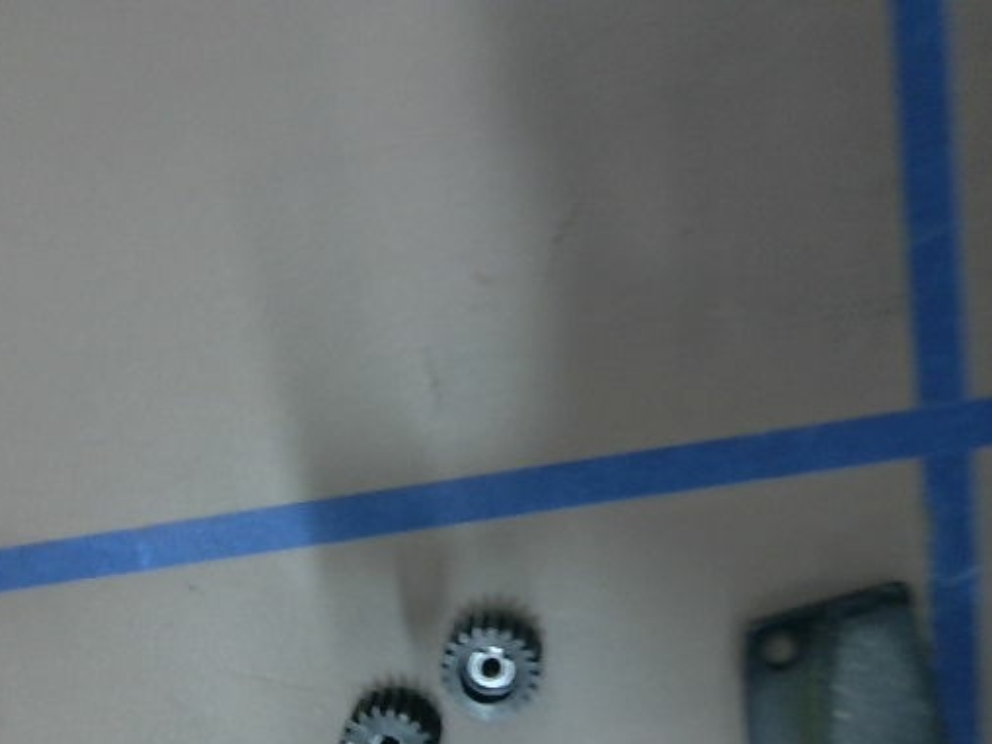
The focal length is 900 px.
Tell me how far into the scene the small black toothed bearing gear located at (492,657) sits, measured from the camera. Answer in centimeters. Round it. Number only. Answer: 20
need width of the small black toothed bearing gear located at (492,657)
Answer in centimeters. Round it. Number only. Answer: 2
